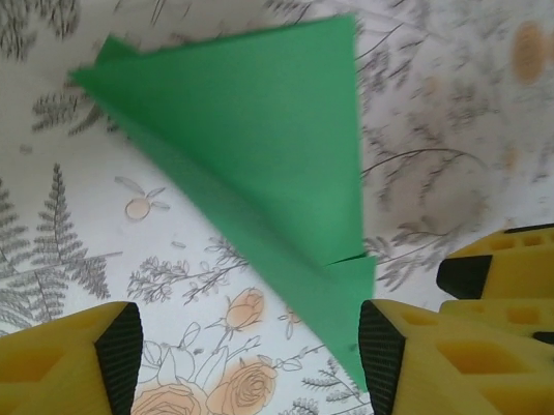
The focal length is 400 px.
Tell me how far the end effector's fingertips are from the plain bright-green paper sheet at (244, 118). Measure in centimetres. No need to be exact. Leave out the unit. 8
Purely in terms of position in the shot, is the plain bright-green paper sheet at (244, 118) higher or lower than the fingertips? higher
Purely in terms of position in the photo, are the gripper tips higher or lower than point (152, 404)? higher
